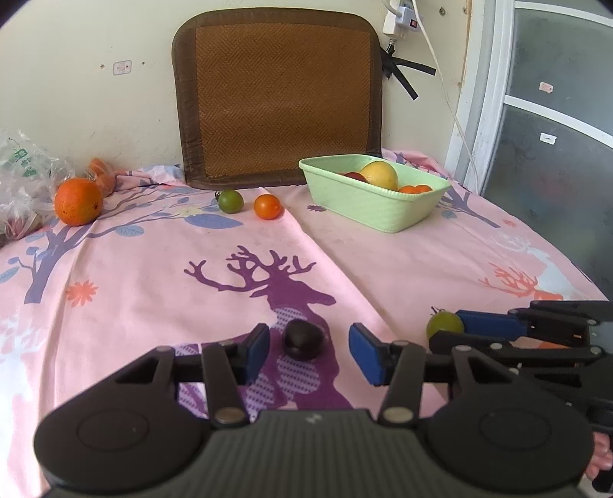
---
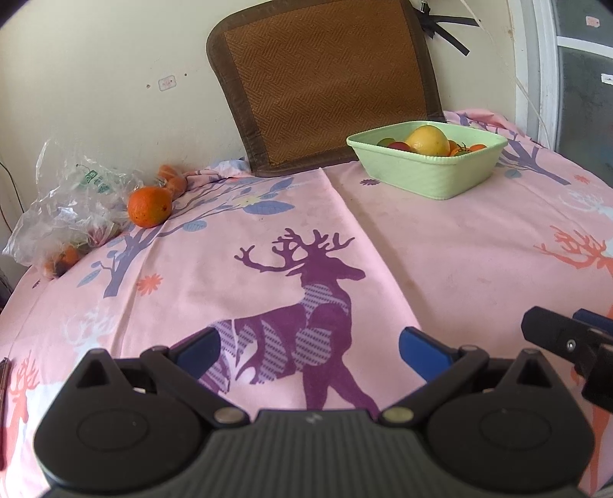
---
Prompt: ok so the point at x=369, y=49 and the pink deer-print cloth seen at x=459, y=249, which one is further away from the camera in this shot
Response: the point at x=369, y=49

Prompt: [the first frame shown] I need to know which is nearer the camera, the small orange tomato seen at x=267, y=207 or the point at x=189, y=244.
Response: the point at x=189, y=244

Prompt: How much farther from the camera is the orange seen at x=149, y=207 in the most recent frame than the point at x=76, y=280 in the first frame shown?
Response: 164 millimetres

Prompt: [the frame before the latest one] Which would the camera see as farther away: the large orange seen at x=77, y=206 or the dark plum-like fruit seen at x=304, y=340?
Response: the large orange

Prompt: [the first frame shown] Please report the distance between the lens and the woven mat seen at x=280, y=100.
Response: 438 millimetres

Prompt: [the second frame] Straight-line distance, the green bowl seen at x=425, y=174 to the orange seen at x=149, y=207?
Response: 356 millimetres

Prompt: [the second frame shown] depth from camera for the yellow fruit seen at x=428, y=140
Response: 288 millimetres

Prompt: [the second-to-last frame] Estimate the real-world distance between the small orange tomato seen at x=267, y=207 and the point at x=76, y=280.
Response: 212 millimetres

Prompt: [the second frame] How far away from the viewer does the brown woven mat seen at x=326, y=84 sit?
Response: 430 millimetres

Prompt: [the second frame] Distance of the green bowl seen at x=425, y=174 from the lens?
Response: 263 millimetres

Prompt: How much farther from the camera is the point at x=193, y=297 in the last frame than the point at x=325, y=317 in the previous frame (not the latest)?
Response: 33 millimetres

